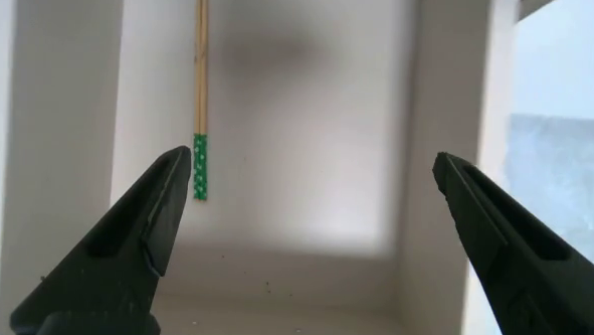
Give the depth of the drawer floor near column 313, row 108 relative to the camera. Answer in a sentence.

From the viewpoint of this photo, the drawer floor near column 313, row 108 is 36.6 cm away.

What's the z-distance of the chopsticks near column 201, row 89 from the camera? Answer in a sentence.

Relative to the camera, the chopsticks near column 201, row 89 sit at a depth of 36.1 cm.

